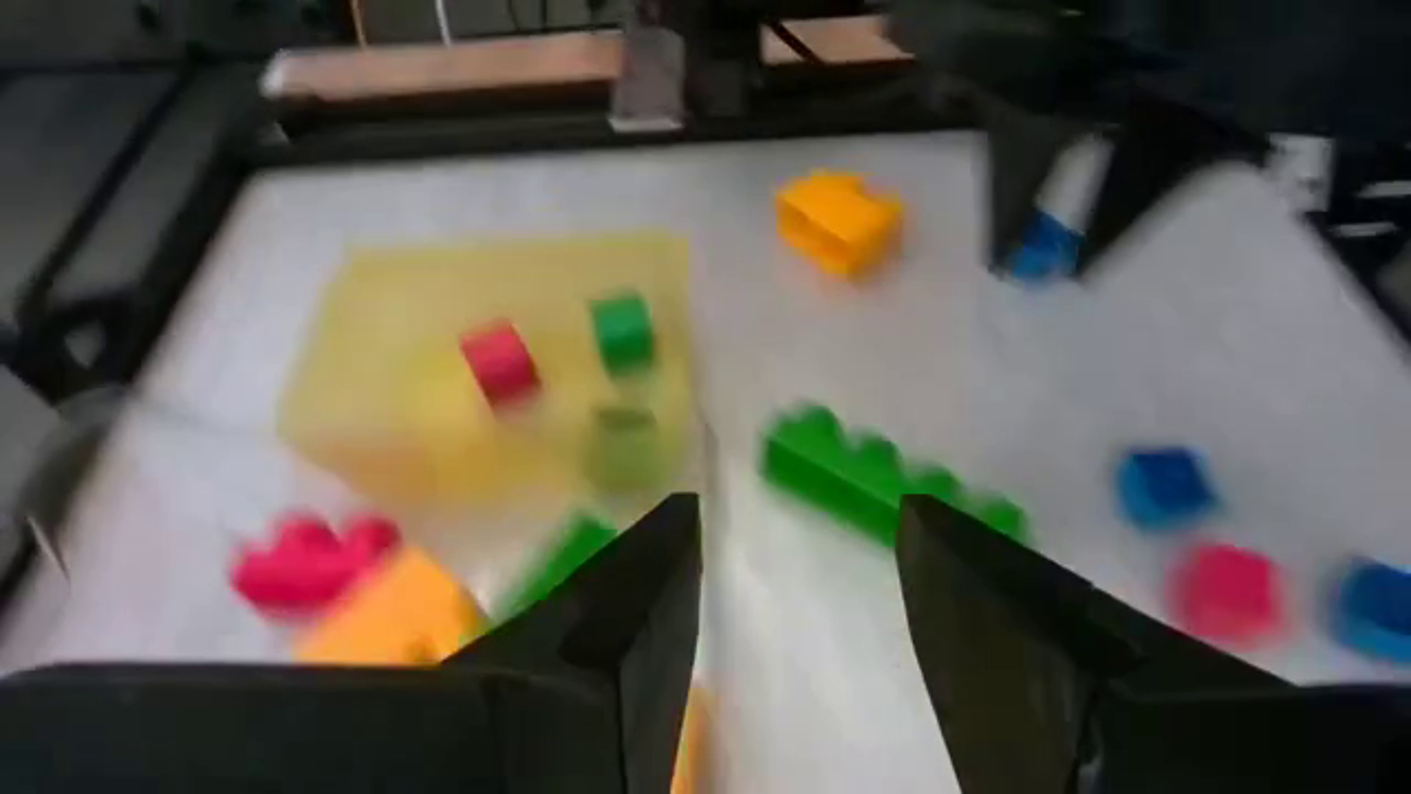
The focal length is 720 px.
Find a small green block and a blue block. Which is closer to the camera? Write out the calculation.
Small green block: pixel (625, 334), depth ≈ 38.2 cm
Blue block: pixel (1162, 486), depth ≈ 32.3 cm
Compare the depths: 32.3 < 38.2
Answer: blue block
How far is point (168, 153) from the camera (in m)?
2.148
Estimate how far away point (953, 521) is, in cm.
9.2
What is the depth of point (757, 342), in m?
0.411
